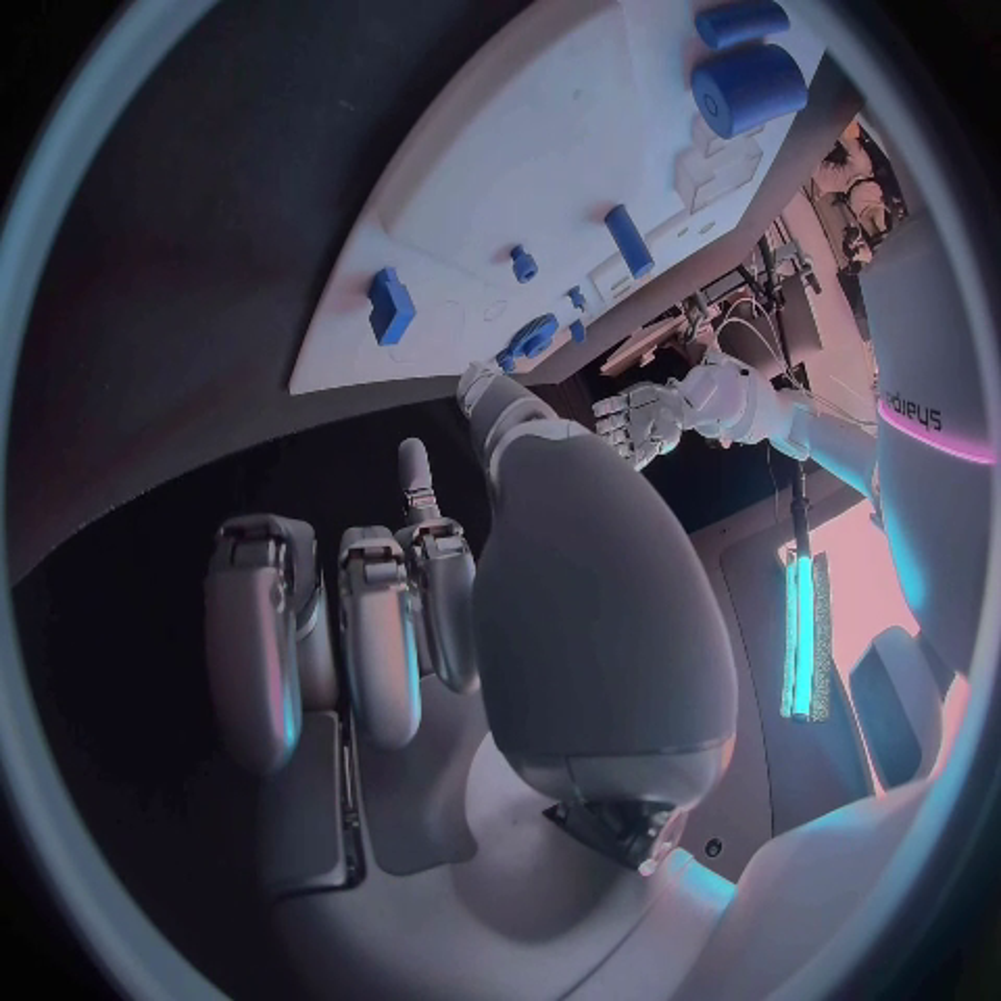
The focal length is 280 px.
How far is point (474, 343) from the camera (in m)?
0.250
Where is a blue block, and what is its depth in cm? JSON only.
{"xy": [391, 313], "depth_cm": 11.0}
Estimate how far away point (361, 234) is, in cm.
8.5
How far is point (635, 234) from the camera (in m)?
0.124
